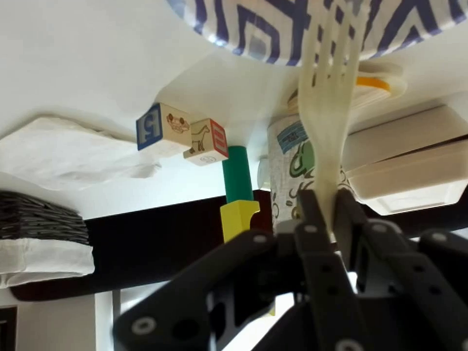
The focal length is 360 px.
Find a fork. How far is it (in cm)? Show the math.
Pixel: (325, 96)
Endpoints: (299, 113), (348, 120)
Apparent span = √((348 - 299)² + (120 - 113)²) = 49 px
Real span ≈ 2.3 cm
Distance from the camera = focal length · real span / apparent span = 360 · 2.3 / 49 = 16.9 cm
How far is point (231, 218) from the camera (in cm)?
35.6
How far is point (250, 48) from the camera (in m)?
0.172
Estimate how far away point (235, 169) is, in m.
0.373
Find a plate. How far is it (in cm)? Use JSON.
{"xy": [258, 27], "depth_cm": 17.1}
